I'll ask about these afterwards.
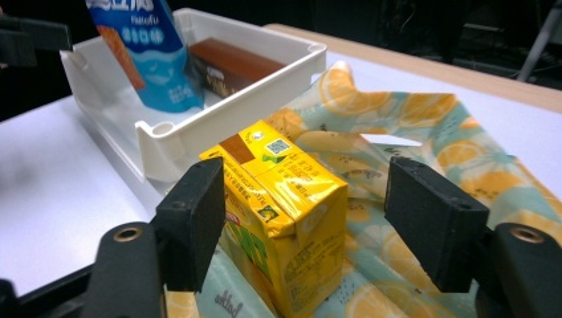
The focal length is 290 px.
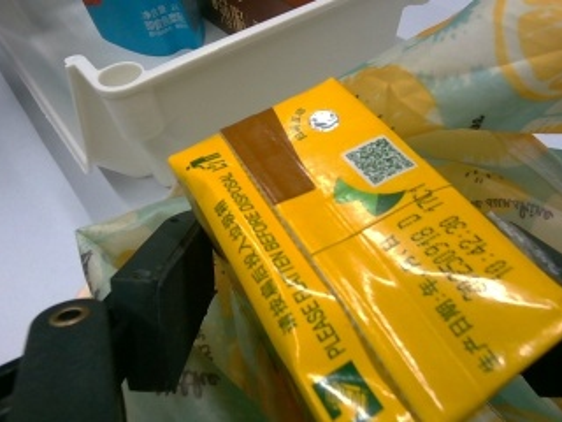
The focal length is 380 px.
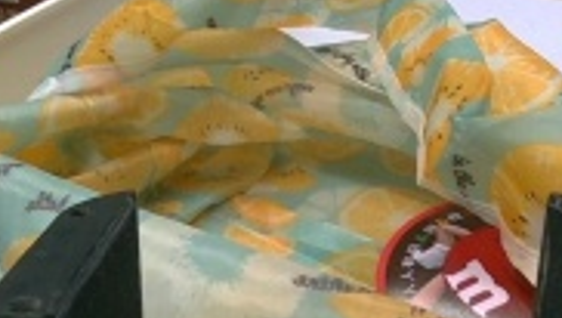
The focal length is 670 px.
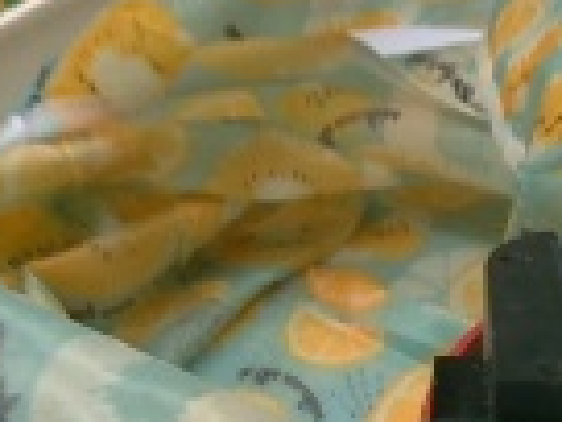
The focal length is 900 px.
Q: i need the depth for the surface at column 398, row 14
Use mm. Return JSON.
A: {"estimate_mm": 251}
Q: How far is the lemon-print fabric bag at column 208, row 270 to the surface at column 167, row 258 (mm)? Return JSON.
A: {"estimate_mm": 18}
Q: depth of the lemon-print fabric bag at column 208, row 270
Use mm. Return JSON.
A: {"estimate_mm": 288}
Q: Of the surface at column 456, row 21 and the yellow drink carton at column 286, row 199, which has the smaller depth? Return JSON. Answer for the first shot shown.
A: {"estimate": "yellow drink carton at column 286, row 199"}
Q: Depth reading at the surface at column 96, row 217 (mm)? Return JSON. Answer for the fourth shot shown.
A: {"estimate_mm": 264}
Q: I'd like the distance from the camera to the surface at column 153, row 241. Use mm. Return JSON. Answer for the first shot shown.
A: {"estimate_mm": 61}
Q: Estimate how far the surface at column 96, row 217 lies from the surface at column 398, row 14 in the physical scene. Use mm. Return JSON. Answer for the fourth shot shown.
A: {"estimate_mm": 100}
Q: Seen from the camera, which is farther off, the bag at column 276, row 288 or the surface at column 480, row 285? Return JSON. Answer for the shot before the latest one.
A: {"estimate": "surface at column 480, row 285"}
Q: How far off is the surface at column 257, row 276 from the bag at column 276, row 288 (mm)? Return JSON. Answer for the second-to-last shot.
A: {"estimate_mm": 6}
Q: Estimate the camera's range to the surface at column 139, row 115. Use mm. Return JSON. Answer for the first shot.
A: {"estimate_mm": 387}
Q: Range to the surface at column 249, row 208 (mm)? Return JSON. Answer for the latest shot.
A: {"estimate_mm": 282}
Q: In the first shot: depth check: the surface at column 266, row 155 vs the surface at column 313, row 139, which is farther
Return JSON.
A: {"estimate": "surface at column 313, row 139"}
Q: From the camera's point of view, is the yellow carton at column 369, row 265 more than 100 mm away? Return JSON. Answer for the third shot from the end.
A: {"estimate": false}
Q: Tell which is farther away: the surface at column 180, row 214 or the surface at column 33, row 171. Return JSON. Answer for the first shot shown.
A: {"estimate": "surface at column 33, row 171"}
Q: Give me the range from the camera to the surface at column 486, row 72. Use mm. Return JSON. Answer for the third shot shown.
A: {"estimate_mm": 190}
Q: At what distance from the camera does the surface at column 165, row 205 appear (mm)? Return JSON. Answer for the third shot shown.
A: {"estimate_mm": 291}
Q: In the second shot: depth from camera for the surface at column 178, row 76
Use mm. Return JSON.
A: {"estimate_mm": 148}
